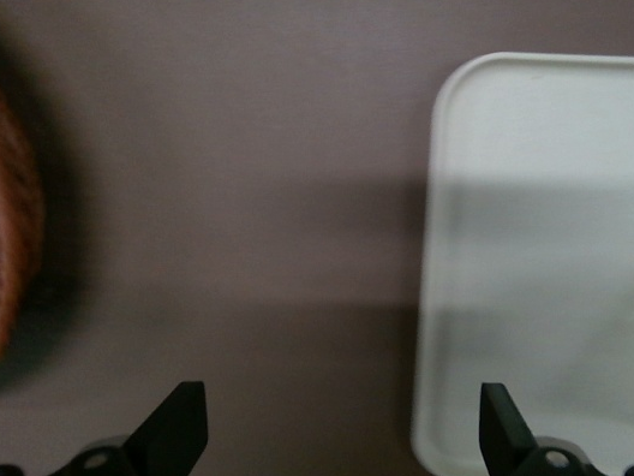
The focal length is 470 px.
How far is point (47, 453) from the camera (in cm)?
34.4
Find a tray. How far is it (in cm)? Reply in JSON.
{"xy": [524, 186], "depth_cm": 26.3}
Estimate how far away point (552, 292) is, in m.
0.28
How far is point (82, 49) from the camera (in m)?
0.26
